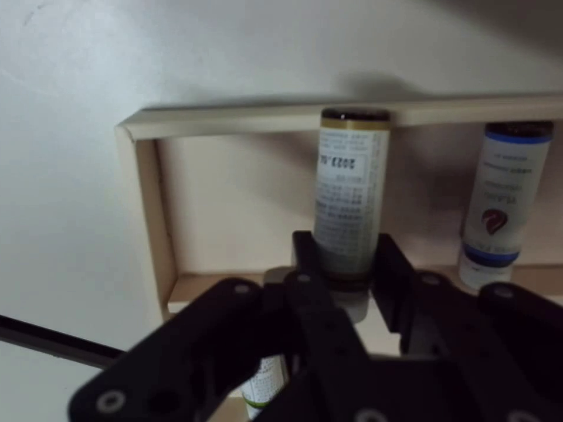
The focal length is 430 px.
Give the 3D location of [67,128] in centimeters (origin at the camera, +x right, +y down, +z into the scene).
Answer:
(-9.7, -3.7, 19.2)

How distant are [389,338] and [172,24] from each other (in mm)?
191

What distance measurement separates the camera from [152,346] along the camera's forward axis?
9.5 centimetres

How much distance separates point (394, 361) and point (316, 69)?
0.13 meters

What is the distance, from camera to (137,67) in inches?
7.09

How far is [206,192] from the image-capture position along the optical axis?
0.665ft

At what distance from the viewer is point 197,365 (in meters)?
0.10

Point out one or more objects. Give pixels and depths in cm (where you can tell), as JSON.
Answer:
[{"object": "white-labelled bottle", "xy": [352, 187], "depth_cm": 14.6}, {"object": "light wooden box", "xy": [141, 176], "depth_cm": 17.5}, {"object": "blue-banded bottle", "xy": [505, 193], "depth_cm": 17.9}, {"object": "green-banded bottle", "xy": [264, 381]}]

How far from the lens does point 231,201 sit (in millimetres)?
205

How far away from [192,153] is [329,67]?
70mm

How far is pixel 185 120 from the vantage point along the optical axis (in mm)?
162

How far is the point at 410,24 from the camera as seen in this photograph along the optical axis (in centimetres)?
17.4

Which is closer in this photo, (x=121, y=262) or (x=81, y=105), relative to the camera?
(x=81, y=105)

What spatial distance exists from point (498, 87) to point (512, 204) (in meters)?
0.05

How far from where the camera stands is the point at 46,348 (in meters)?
0.25

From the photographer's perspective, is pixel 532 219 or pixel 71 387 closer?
pixel 532 219

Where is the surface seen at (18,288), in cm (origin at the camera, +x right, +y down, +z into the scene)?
(-14.4, 4.2, 23.0)

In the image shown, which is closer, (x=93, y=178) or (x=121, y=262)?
(x=93, y=178)
